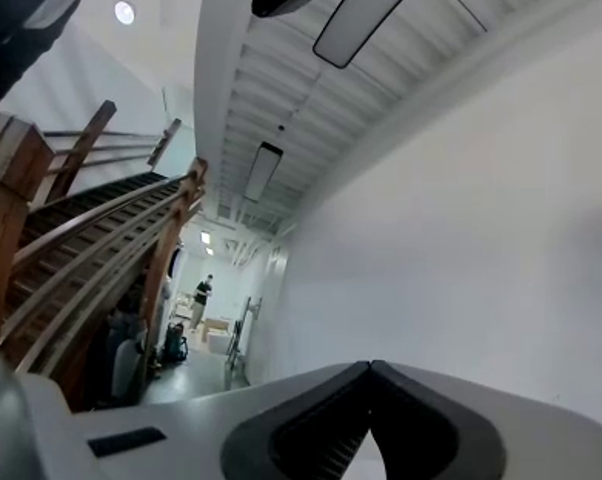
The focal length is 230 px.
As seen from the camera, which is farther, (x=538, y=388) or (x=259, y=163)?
(x=259, y=163)

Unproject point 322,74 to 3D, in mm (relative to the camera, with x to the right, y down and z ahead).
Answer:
(89, -1151, 1461)

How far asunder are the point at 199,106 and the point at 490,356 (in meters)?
2.622

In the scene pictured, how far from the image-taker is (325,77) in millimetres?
1476

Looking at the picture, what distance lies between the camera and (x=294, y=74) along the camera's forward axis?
1.527 metres

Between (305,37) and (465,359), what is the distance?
1.818 metres

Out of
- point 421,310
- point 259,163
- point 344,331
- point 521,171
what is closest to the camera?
point 521,171

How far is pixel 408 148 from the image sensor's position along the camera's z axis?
109.4 centimetres

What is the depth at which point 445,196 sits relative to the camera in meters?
0.737

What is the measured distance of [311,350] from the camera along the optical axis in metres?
1.413

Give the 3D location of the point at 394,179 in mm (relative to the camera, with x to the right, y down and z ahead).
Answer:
(476, -326, 1131)

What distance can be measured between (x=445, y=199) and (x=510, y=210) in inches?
10.78

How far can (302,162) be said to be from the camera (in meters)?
2.517

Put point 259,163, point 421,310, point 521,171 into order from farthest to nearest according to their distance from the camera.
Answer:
point 259,163, point 421,310, point 521,171

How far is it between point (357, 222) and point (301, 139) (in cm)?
121.6

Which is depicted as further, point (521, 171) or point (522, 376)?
point (521, 171)

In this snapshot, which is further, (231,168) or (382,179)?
(231,168)

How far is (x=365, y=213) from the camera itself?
1321mm

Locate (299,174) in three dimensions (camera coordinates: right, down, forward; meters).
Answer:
(-0.034, -0.761, 2.740)

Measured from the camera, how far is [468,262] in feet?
1.849

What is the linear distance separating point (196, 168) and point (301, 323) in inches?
89.53

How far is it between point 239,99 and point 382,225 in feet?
5.449

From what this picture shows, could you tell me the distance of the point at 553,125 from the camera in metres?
0.373
